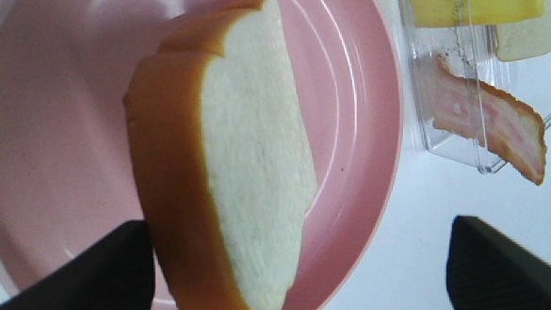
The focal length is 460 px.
Q1. After rotating the picture a whole turn, is the slice near <189, 122> on the right or left of the bacon strip near <513, 125>?
A1. left

Q2. Suppose a toy car drives from the slice near <189, 122> straight to the photo's left side. Does it have to cross the middle of the photo?
A2. no

Q3. If arms enter from the left and right edges of the photo and the nearer arm always does the grasp, should the right arm take the bacon strip near <513, 125>?
A3. yes

Q4. Which vertical edge of the picture, right or left, is nearest to the plate near <97, 5>?
A4. left

